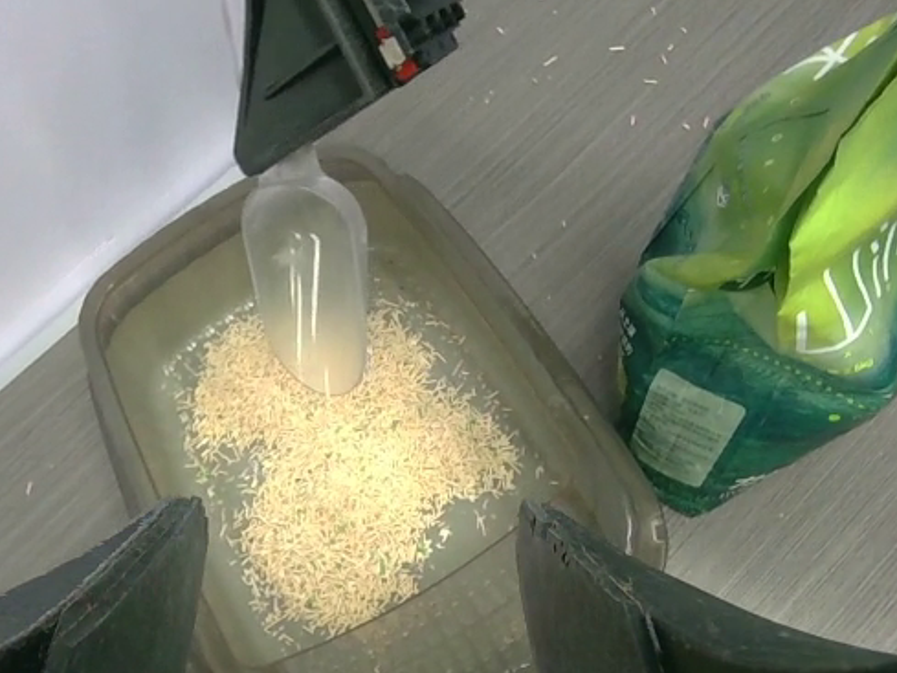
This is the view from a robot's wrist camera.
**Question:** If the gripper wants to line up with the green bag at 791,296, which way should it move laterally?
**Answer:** right

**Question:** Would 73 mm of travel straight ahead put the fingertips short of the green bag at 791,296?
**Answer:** yes

